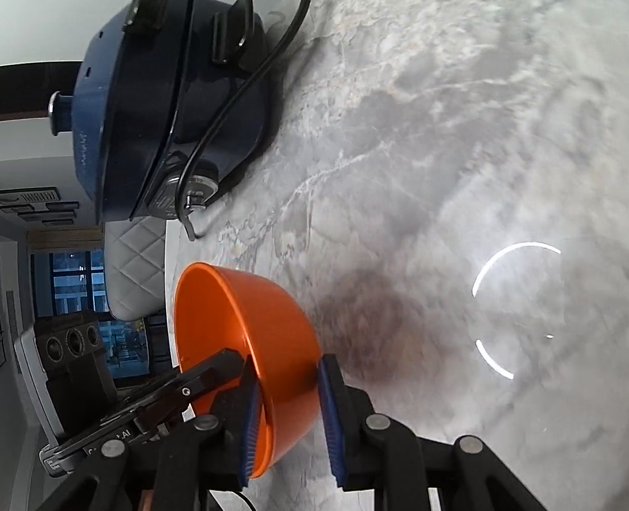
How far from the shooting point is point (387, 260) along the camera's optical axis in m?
0.181

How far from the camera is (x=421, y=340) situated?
0.161 metres

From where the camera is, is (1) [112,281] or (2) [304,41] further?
(1) [112,281]

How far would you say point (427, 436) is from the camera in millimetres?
151

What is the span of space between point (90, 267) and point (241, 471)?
5370 millimetres

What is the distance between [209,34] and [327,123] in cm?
13.4

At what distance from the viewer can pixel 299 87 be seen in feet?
0.809

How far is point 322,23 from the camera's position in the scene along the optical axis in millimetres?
220

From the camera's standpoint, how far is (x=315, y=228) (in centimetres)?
23.1

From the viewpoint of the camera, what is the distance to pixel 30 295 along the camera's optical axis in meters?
3.212

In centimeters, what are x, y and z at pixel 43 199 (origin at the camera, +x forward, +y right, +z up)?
(216.8, -265.7, 64.3)

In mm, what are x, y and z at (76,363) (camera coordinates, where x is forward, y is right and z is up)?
(161, -169, -74)

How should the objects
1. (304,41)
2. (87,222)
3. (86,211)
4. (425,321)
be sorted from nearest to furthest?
(425,321)
(304,41)
(86,211)
(87,222)

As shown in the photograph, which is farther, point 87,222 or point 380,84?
point 87,222

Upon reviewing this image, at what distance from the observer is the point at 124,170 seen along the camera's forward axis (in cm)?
24.2

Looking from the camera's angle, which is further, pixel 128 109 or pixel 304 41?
pixel 304 41

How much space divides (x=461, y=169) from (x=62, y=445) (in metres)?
0.275

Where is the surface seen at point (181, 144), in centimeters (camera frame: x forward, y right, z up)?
(22.9, -10.8, 9.5)

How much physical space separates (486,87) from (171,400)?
0.791 ft

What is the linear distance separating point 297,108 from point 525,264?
0.214 m

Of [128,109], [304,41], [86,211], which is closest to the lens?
[128,109]

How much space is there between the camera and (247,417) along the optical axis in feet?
0.255

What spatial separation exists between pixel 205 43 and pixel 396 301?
248mm
